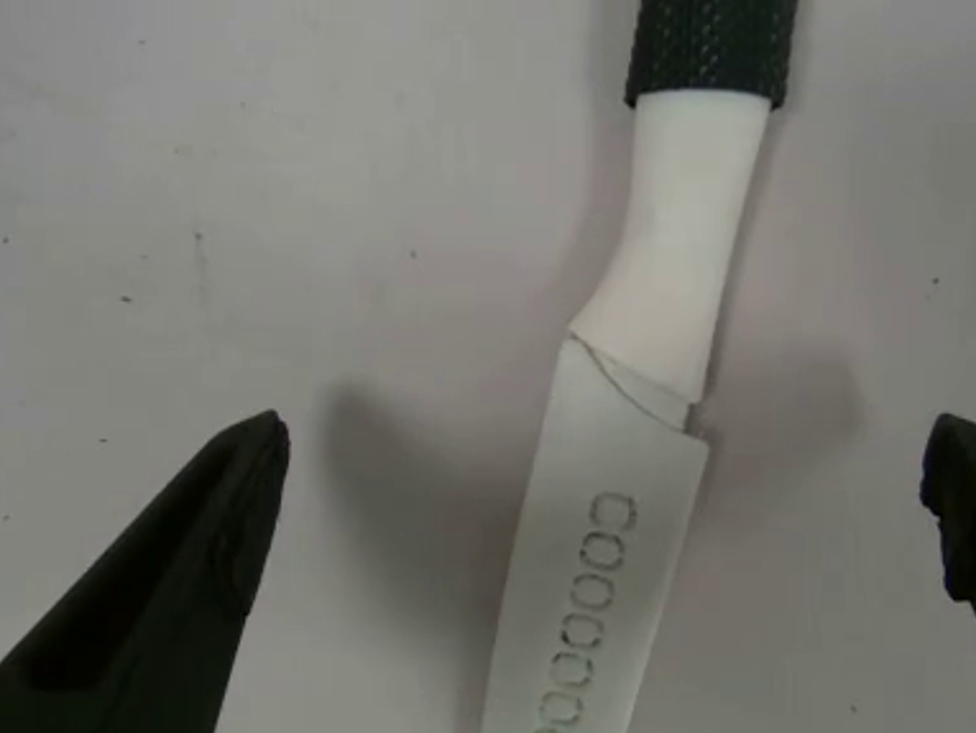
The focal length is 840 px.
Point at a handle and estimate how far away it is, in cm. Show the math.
Pixel: (714, 42)
Opposite edges: (634, 53), (788, 53)
Size in the image = 788 - 634 = 154 px
Actual size ≈ 2.2 cm
Depth = focal length × actual size / size in the image = 840 × 2.2 / 154 = 12.0 cm
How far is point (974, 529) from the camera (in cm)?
10.8
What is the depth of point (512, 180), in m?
0.135
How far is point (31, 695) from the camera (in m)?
0.075
